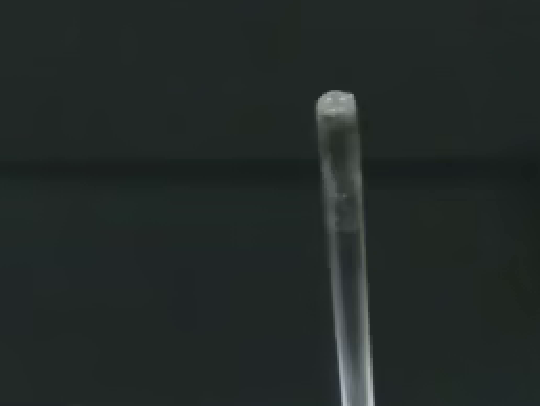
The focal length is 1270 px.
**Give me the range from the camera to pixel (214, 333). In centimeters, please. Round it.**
Roughly 52 centimeters.

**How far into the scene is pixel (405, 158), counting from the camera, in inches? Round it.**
23 inches or so.

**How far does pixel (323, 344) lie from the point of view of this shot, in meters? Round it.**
It's roughly 0.52 meters from the lens.

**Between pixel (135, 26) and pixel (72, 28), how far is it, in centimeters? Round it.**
Just about 3 centimeters.

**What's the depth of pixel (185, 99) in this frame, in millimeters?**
625 millimeters.

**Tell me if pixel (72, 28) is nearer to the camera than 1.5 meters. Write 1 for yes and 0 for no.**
1

